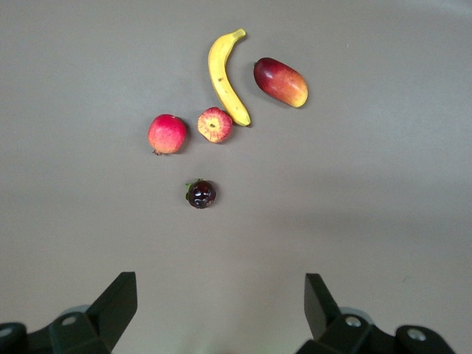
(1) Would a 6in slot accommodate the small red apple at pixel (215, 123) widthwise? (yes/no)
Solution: yes
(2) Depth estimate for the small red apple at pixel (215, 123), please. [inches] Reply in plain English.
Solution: The depth of the small red apple at pixel (215, 123) is 22in.
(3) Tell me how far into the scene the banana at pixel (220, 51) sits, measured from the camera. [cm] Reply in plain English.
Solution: Looking through the camera, the banana at pixel (220, 51) is about 56cm away.
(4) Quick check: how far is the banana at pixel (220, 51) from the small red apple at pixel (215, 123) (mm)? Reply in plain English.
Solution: Measured in 3D, the distance from the banana at pixel (220, 51) to the small red apple at pixel (215, 123) is 144mm.
